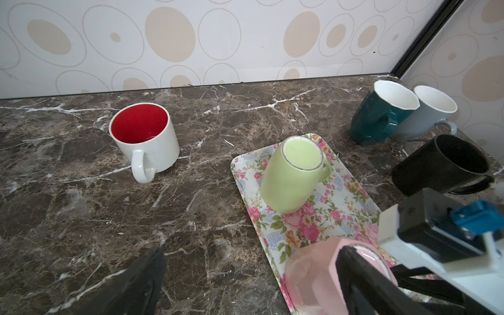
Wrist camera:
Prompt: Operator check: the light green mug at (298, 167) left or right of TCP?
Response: Right, judging by the image.

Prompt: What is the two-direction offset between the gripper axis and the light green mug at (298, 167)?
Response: Go 2.4 in to the right and 0.9 in down.

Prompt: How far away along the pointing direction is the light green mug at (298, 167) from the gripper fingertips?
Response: Looks like 5.0 in.

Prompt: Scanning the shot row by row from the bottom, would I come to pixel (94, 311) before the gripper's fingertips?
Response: Yes.

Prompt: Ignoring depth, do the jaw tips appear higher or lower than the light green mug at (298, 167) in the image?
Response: In the image, the jaw tips appear lower than the light green mug at (298, 167).

